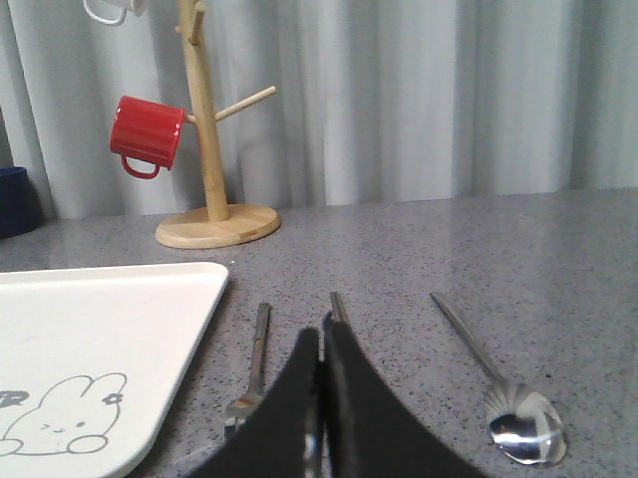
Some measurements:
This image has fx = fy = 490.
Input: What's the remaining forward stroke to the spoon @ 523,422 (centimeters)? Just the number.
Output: 9.9
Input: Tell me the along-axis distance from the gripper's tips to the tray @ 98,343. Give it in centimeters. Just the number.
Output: 20.8
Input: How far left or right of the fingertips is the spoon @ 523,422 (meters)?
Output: right: 0.099
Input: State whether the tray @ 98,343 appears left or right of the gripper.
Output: left
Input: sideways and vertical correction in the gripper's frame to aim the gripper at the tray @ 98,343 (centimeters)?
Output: left: 16.3, then down: 13.4
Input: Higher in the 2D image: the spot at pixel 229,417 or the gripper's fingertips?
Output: the gripper's fingertips
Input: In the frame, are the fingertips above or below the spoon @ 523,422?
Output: above
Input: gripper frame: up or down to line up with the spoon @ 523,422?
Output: down
